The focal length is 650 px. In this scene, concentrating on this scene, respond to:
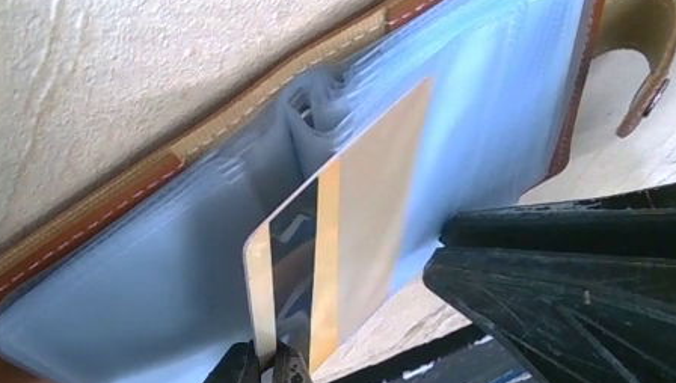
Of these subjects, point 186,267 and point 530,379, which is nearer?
point 186,267

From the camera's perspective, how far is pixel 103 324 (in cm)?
12.2

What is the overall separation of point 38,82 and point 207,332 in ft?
0.242

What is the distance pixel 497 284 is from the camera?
0.164m

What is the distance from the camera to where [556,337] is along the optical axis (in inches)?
6.57

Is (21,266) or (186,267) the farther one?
(186,267)

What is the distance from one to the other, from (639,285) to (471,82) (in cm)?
5.7

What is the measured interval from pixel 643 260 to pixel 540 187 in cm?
8.2

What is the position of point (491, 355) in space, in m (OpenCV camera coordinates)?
(0.076, 0.082, 0.322)

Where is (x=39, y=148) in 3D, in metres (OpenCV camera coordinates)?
(-0.046, -0.007, 0.098)

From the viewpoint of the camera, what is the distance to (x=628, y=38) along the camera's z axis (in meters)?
0.172

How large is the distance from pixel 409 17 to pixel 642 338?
9.4cm

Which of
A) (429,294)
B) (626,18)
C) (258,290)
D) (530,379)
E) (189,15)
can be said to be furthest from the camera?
(530,379)

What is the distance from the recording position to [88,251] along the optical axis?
109 millimetres

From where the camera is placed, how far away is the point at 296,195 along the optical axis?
4.61 inches

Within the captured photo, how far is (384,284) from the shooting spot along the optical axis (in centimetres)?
17.8

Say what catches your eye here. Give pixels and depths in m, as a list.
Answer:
- gold credit card [361, 216]: 0.144 m

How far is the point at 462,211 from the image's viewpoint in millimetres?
183
